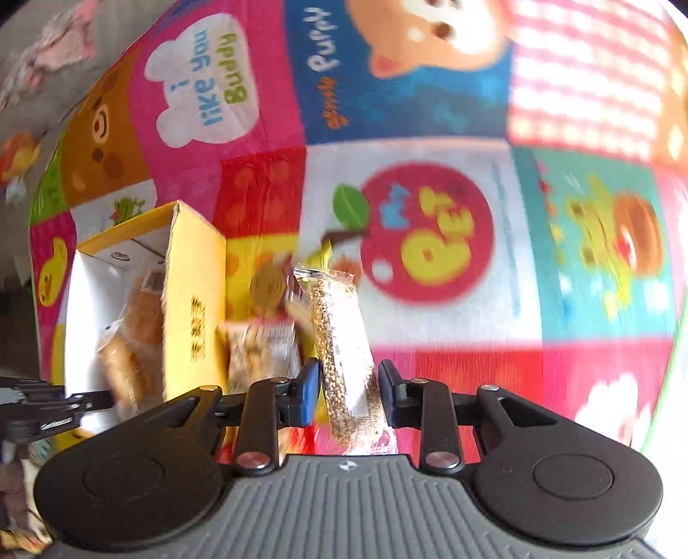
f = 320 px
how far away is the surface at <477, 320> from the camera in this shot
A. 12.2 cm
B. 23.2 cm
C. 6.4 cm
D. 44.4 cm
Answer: B.
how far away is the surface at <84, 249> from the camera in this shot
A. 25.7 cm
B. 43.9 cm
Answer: A.
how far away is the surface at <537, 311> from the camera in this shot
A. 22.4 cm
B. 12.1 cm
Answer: A.
